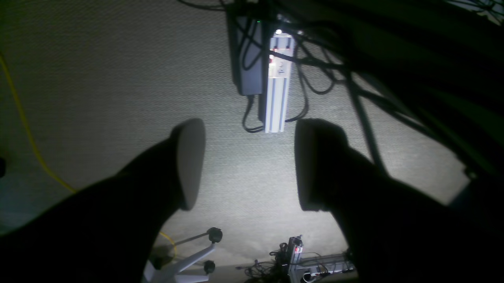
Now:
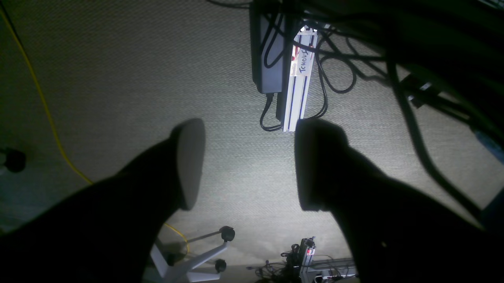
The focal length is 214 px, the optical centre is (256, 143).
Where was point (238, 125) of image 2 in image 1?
[220, 127]
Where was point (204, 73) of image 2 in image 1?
[183, 75]
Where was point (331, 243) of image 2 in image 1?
[318, 241]
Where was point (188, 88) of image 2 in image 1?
[167, 91]
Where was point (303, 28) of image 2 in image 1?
[279, 31]
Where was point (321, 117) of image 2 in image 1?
[303, 117]
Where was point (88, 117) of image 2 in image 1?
[64, 121]
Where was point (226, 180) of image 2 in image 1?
[211, 182]
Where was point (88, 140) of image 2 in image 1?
[65, 145]
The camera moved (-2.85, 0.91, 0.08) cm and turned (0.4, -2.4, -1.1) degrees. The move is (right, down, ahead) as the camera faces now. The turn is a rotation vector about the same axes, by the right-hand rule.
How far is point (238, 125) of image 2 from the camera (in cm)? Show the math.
Match in image 1: (220, 127)
Lens distortion: small
With the camera's turn undone = (220, 127) rotated by (-0.4, 2.4, 1.1) degrees = (229, 128)
Disparity in x = 229 - 238 = -9 px, too small to triangulate
Depth by eye ≈ 71.5 cm
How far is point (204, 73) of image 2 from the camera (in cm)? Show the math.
Match in image 1: (183, 75)
Lens distortion: small
With the camera's turn undone = (183, 75) rotated by (-0.4, 2.4, 1.1) degrees = (194, 76)
Disparity in x = 194 - 204 = -10 px
Pixels from centre = 194 - 256 = -62 px
Depth = (focal length × move right - pixels from centre × move ahead) / disparity = (214 × (-2.85) - (-62) × 0.08) / (-10) = (-609.9 - (-4.96)) / (-10) = -604.94 / (-10) = 60.5 cm
